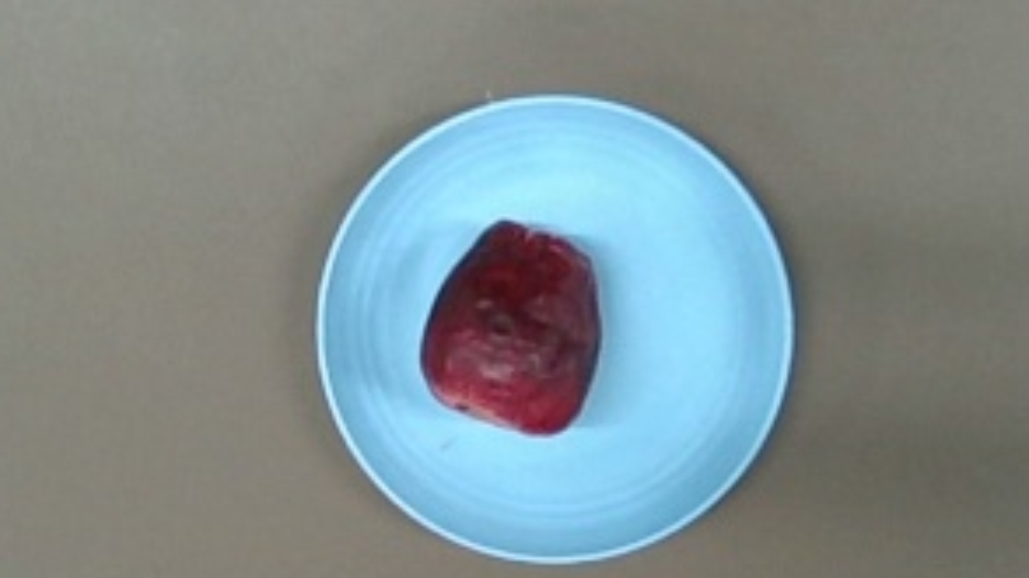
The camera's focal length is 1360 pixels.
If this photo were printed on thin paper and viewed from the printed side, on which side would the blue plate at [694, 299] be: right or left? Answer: right
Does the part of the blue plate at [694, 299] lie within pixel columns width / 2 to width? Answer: yes
